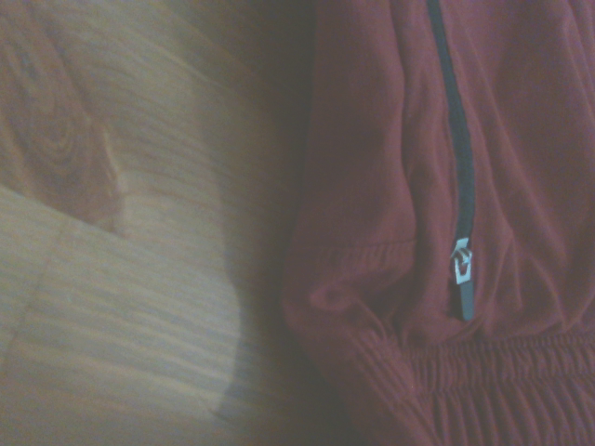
[request] Which sits in front relative to the camera, the surface at 231,92 or the surface at 29,410?
a: the surface at 231,92 b: the surface at 29,410
[reply] b: the surface at 29,410
[request] The surface at 128,154 is it farther from camera than the surface at 280,103?
a: No b: Yes
[reply] a: No
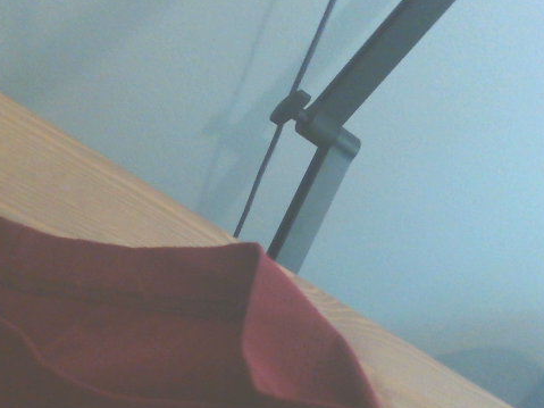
[request] Which sits in front relative to the camera, the surface at 336,208 or the surface at 281,106?
a: the surface at 281,106 b: the surface at 336,208
[reply] a: the surface at 281,106
[request] The surface at 124,159 is it farther from camera than the surface at 259,3?
a: No b: Yes
[reply] b: Yes
